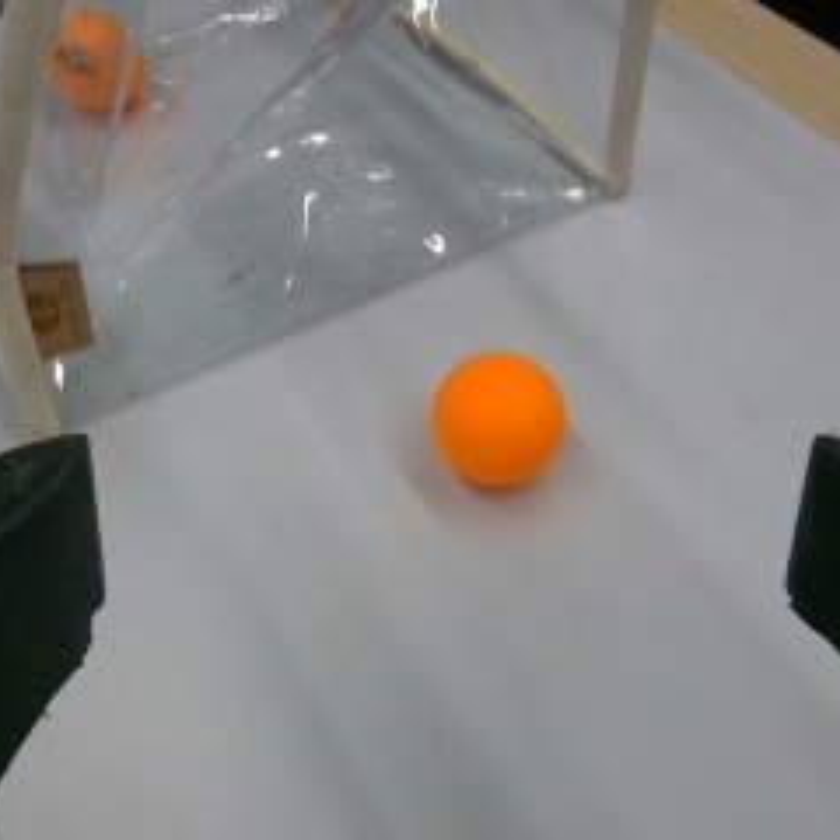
Question: Grasp planning: width of the small brown tag (cm)?
Answer: 1.7

Question: Depth reading at the small brown tag (cm)?
Answer: 23.0

